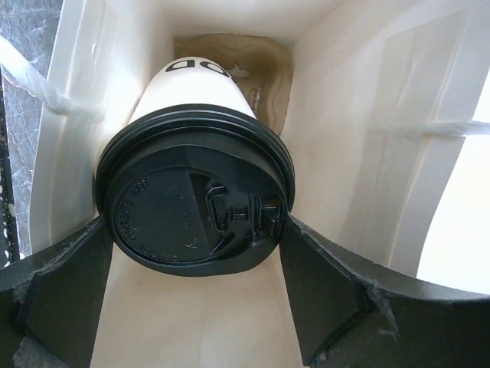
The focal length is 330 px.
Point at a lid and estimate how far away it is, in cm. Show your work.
Pixel: (195, 180)
Endpoints: (96, 190), (292, 190)
Span in pixels = 292 − 96 = 196 px
Actual span ≈ 8.1 cm
Distance = focal length × actual span / span in pixels = 330 × 8.1 / 196 = 13.6 cm
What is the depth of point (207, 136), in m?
0.124
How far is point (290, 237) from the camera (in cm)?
13.0
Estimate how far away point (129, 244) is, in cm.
14.2
